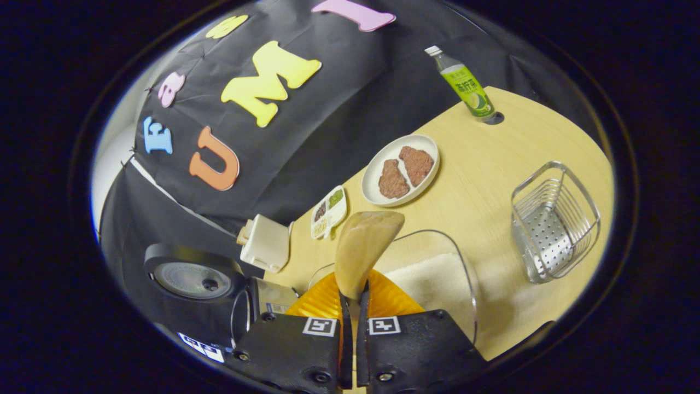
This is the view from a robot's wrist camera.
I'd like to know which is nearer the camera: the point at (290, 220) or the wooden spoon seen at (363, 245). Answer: I'd say the wooden spoon seen at (363, 245).
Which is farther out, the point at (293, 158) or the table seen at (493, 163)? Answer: It's the point at (293, 158).
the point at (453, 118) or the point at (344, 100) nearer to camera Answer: Pretty sure it's the point at (453, 118).
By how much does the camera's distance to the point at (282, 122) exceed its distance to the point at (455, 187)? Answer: About 28 centimetres.
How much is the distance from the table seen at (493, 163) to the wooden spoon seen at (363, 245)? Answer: 28 centimetres or so.
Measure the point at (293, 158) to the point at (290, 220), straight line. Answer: Roughly 38 centimetres.
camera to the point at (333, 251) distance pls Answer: Around 42 centimetres.
